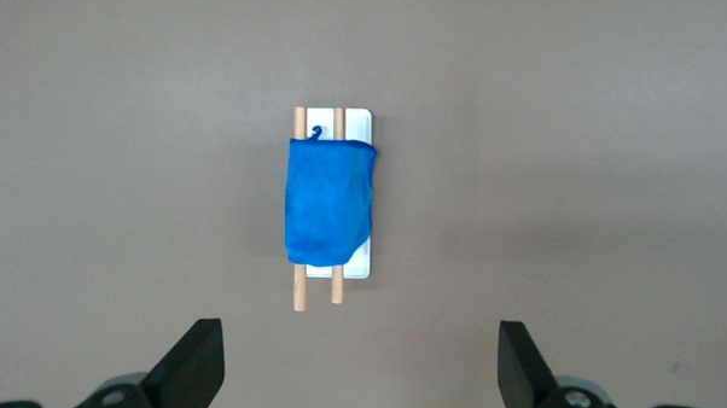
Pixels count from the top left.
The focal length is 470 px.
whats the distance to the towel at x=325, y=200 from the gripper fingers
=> approx. 38.8 cm
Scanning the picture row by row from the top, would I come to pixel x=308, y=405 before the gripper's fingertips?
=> no
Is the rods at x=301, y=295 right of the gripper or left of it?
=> left
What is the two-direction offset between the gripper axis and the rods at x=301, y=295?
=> left 9.7 cm, down 11.8 cm
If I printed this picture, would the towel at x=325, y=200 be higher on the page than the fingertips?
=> yes
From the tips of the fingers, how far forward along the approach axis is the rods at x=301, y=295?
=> approx. 38.5 cm
